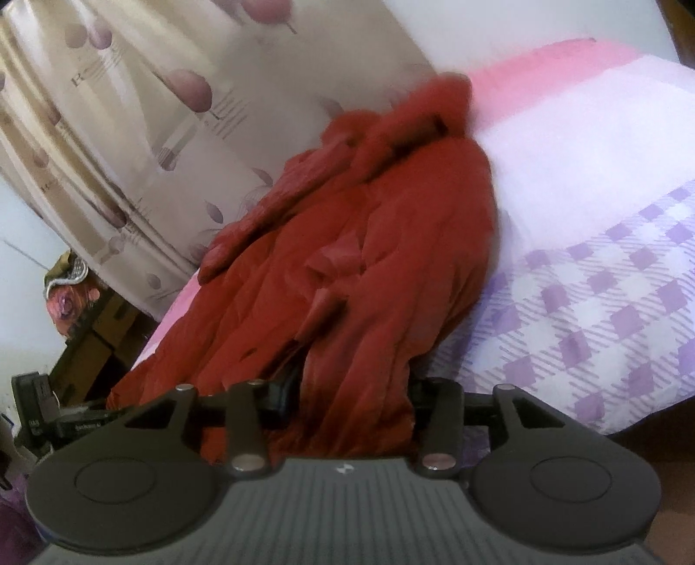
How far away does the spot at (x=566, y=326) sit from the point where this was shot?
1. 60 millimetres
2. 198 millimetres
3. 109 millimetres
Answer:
3
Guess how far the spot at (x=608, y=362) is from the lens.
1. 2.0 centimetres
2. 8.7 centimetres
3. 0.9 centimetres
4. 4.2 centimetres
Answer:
2
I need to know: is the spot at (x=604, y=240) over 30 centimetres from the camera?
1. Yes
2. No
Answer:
2
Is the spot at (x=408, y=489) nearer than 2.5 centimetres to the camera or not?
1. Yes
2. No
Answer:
2
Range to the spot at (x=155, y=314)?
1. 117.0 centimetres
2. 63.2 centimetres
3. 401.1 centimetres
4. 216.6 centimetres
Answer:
1
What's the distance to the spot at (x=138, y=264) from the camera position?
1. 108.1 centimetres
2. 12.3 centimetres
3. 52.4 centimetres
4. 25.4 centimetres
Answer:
1
